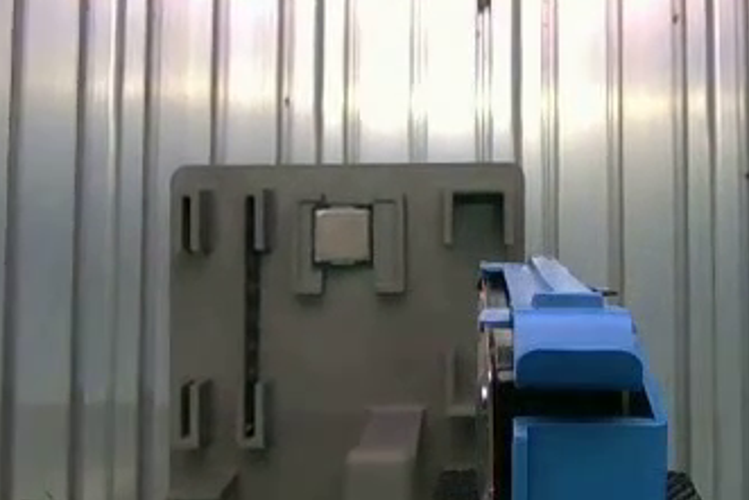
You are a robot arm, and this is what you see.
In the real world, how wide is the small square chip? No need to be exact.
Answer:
32 mm
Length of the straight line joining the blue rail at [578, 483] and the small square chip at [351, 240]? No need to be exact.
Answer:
420 mm
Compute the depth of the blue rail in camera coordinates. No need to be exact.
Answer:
112 mm
